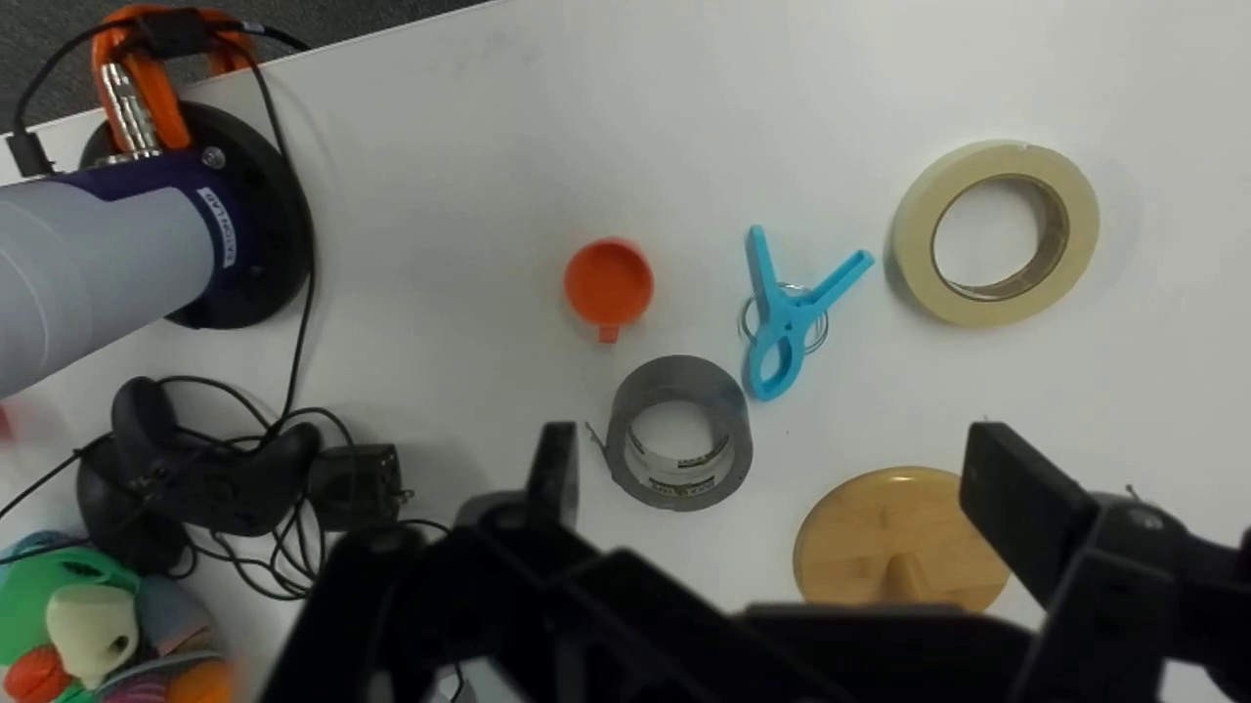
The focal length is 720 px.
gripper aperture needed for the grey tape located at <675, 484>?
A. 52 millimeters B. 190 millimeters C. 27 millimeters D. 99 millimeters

D

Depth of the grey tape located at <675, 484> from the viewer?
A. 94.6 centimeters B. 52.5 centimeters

B

